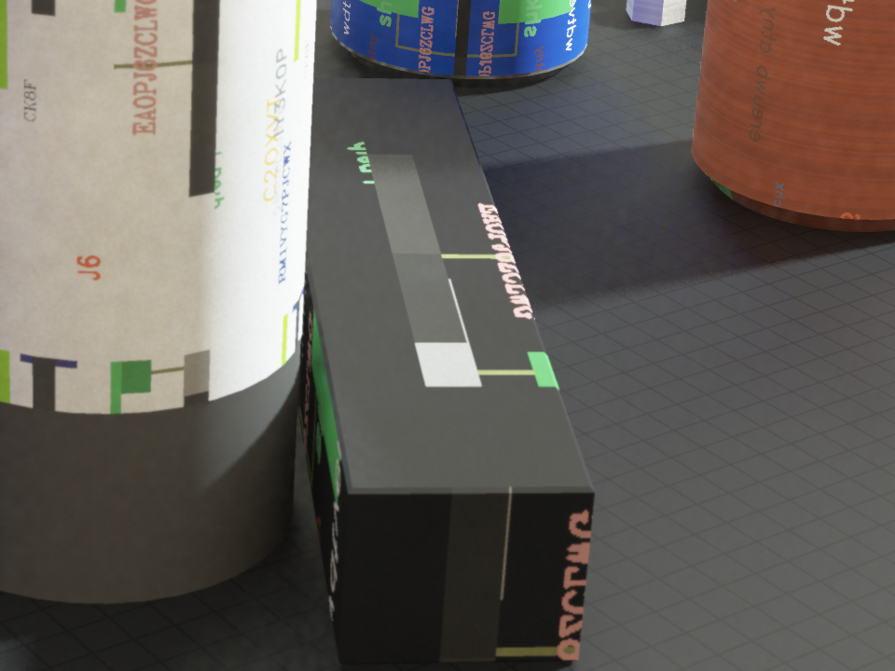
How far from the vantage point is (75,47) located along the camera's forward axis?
0.46m

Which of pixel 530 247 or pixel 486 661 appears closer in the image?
pixel 486 661

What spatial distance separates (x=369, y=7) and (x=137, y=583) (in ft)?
0.94

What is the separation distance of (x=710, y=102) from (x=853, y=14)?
0.05 metres

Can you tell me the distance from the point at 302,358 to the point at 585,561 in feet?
0.34

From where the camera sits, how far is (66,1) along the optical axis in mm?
456

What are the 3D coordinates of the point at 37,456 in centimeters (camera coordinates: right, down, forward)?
(-7.4, 2.2, 49.5)

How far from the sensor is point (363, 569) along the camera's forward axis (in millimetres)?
486

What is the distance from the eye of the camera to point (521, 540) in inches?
19.17

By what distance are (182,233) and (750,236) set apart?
0.24m

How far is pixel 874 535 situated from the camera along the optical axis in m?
0.55

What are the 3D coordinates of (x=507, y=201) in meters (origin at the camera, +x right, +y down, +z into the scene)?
(0.015, -0.034, 0.690)

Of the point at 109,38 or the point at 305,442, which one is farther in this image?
the point at 305,442

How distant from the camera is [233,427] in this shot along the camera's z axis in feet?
1.66

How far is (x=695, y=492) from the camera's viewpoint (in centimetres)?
56.1

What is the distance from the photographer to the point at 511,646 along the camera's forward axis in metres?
0.50

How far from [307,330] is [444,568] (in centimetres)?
8.8

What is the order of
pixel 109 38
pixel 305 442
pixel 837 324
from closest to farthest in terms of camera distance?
pixel 109 38 < pixel 305 442 < pixel 837 324

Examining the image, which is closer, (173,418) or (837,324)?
(173,418)

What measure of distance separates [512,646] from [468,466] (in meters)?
0.04

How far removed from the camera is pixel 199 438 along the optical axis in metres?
0.50

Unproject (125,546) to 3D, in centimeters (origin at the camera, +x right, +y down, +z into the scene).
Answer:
(-5.9, 3.9, 50.4)

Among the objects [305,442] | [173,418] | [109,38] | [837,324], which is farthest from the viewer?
[837,324]
